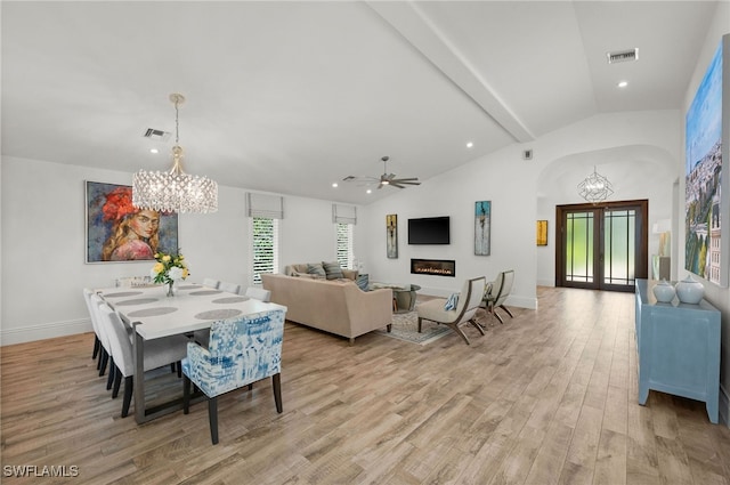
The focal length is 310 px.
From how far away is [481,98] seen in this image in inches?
174

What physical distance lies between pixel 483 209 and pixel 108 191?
710cm

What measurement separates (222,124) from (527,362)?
497 centimetres

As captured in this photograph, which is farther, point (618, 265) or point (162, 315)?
point (618, 265)

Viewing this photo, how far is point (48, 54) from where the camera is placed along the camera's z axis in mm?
2746

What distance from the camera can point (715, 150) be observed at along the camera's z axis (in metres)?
2.44

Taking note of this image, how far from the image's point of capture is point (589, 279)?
8945mm

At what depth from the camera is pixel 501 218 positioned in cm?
683

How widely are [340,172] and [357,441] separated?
5.41 m

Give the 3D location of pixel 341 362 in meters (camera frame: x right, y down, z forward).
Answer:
(-0.28, 1.43, 3.75)

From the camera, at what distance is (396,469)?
198 centimetres

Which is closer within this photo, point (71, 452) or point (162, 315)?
point (71, 452)

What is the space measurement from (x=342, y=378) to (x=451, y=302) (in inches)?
80.8

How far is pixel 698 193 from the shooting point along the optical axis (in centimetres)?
292

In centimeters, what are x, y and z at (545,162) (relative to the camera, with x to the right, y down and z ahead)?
(356, -157, 618)

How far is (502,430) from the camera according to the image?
2367mm

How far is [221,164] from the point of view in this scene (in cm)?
557

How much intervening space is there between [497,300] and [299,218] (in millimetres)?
4920

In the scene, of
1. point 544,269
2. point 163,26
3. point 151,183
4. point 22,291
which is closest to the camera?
point 163,26

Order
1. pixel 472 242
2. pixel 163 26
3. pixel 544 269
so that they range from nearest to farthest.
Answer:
1. pixel 163 26
2. pixel 472 242
3. pixel 544 269

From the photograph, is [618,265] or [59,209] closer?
[59,209]

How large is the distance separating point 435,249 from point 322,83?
533 centimetres

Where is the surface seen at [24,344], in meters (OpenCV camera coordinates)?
(-4.76, 1.42, 4.38)
